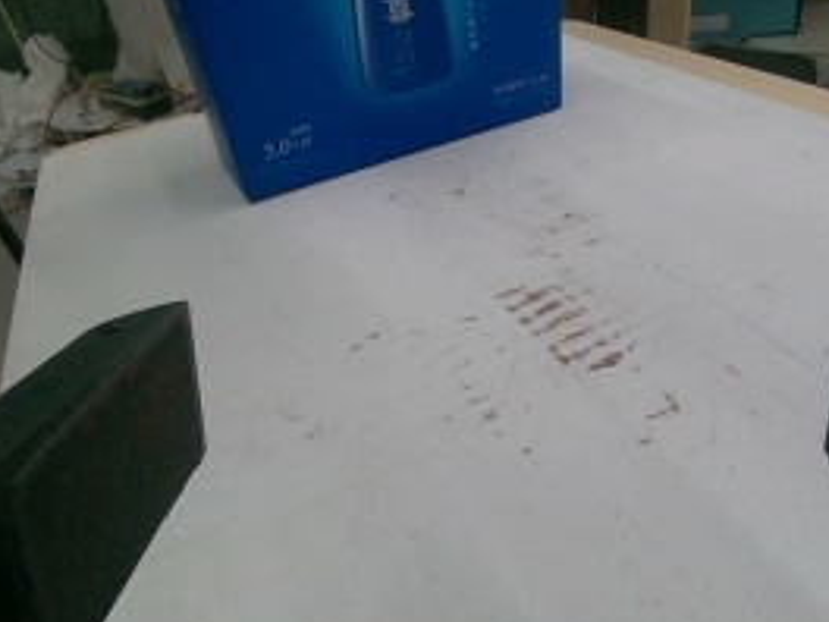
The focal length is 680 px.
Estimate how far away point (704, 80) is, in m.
0.544
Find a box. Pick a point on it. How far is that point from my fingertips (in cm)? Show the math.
Where the fingertips would meet: at (505, 327), depth ~ 11.2 cm
Box: at (365, 20), depth ~ 42.2 cm
Forward = object depth - fingertip depth = 42.2 - 11.2 = 31.0 cm
Right of the fingertips ~ -6.2 cm
Down from the fingertips ~ -17.2 cm
Straight-line distance = sqrt(forward**2 + right**2 + down**2) = sqrt(31.0**2 + (-6.2)**2 + (-17.2)**2) = 36.0 cm
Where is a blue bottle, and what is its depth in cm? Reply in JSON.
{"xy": [403, 39], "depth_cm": 43.7}
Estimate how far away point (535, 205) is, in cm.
39.7
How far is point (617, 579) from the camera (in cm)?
19.8
